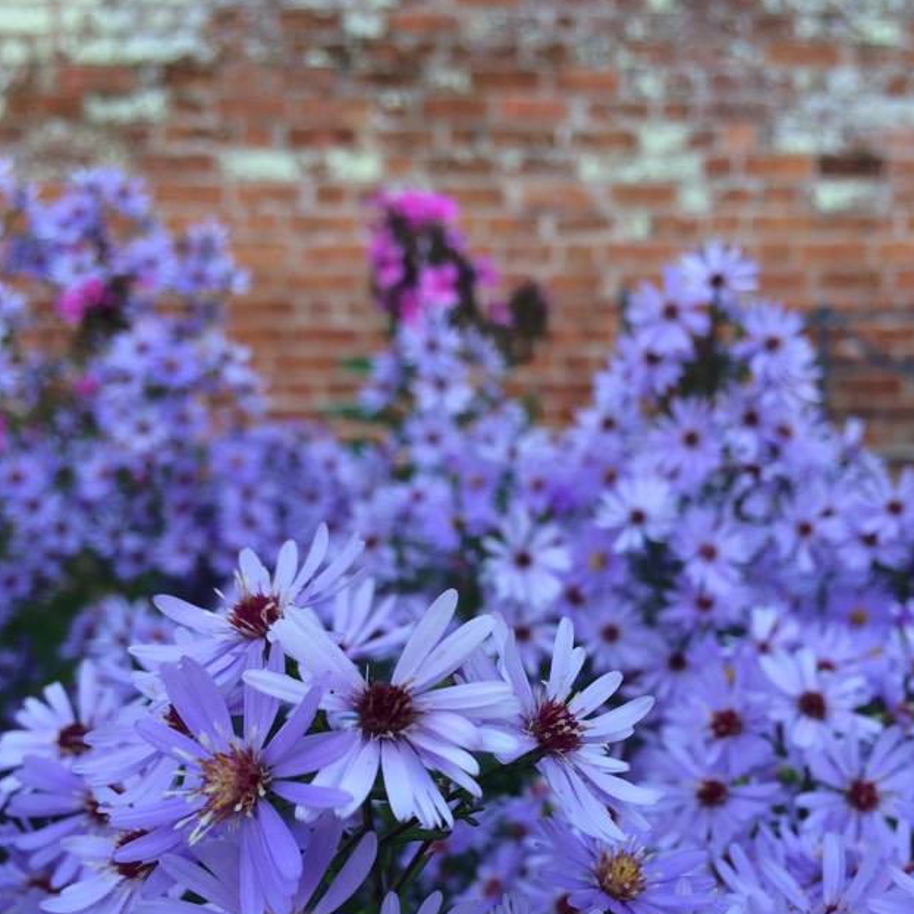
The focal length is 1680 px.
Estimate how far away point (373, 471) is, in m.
0.897
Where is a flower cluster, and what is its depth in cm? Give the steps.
Pixel: (445, 273)
Endpoints: (376, 219), (534, 342)
Span in pixels = √((534 - 376)² + (342 - 219)²) = 200 px
Actual span ≈ 13.4 cm
Distance from the camera = focal length × actual span / span in pixels = 1680 × 13.4 / 200 = 112.6 cm
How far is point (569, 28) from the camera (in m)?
1.370
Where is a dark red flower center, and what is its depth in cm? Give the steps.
Pixel: (232, 784)
Endpoints: (201, 829), (256, 750)
Span in pixels = √((256 - 201)² + (829 - 750)²) = 96 px
Actual span ≈ 1.7 cm
Distance from the camera = focal length × actual span / span in pixels = 1680 × 1.7 / 96 = 29.8 cm
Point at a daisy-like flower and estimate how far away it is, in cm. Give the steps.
Pixel: (234, 782)
Endpoints: (189, 659), (275, 908)
Span in pixels = √((275 - 189)² + (908 - 659)²) = 263 px
Actual span ≈ 4.8 cm
Distance from the camera = focal length × actual span / span in pixels = 1680 × 4.8 / 263 = 30.7 cm
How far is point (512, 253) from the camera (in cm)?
141.9
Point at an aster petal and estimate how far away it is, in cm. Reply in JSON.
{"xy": [251, 876], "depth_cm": 29.5}
